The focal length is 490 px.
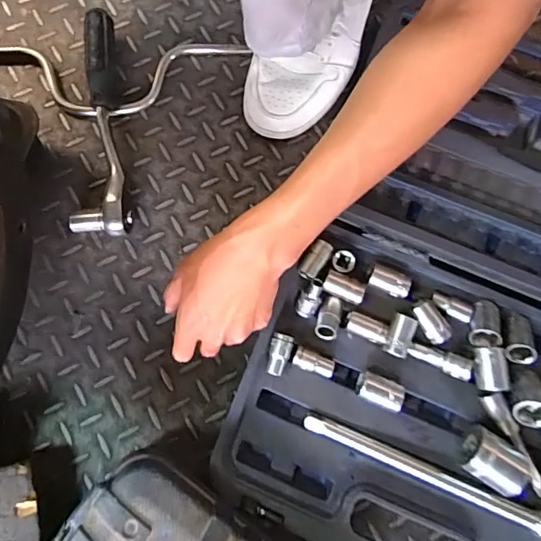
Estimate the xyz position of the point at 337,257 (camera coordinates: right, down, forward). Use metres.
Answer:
(0.065, -0.017, 0.494)

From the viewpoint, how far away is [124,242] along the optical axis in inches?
20.46

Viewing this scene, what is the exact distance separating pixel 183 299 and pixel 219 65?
0.964ft

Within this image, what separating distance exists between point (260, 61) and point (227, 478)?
1.347 ft

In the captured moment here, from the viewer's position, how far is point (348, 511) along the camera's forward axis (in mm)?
487

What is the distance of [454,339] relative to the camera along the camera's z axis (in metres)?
0.50

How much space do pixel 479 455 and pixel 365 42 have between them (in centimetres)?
42.4

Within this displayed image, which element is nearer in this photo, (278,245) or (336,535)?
(278,245)

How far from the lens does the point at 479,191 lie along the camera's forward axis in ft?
1.74

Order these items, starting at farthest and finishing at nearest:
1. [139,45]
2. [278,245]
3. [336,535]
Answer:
1. [139,45]
2. [336,535]
3. [278,245]

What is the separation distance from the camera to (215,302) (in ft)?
1.33

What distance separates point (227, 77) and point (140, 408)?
1.215ft

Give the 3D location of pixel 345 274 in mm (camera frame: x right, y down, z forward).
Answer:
(72, -1, 495)

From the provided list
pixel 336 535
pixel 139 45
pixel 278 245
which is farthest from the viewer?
pixel 139 45

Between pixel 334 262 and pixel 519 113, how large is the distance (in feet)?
0.87

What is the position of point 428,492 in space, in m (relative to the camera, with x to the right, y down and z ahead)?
(0.143, 0.199, 0.503)

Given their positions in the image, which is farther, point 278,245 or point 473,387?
point 473,387

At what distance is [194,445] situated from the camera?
0.52 meters

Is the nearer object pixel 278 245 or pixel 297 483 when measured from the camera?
pixel 278 245

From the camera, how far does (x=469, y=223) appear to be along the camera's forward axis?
0.53 meters

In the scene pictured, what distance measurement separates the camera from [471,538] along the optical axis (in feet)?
1.61

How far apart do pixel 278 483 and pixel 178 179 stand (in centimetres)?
31.9

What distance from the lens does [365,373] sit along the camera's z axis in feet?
1.62
